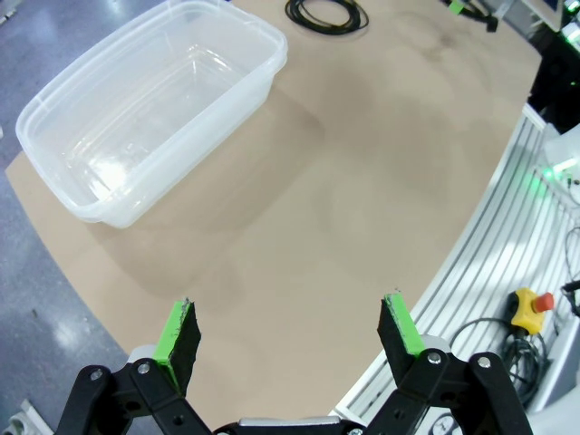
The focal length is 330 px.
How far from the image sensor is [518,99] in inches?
22.80

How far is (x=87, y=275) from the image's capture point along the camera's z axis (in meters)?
0.366

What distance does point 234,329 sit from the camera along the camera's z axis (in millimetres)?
372

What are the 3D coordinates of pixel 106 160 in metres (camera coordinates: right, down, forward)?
(-0.254, -0.086, 0.403)

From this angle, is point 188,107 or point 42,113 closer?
point 42,113

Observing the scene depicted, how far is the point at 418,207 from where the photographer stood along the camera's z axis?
1.484 feet

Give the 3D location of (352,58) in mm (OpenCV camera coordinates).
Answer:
(114, -293, 529)

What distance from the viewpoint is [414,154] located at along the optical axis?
0.481m

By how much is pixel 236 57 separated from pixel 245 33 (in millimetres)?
55

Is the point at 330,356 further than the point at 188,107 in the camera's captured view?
No

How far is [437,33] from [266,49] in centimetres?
45.8

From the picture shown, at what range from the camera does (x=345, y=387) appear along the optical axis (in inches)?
14.39

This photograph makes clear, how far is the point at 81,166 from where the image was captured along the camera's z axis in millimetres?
394

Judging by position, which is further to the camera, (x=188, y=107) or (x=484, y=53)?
(x=484, y=53)

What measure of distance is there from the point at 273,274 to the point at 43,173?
29.2 cm

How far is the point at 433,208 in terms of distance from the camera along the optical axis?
0.455 m

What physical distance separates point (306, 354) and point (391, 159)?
0.303 m
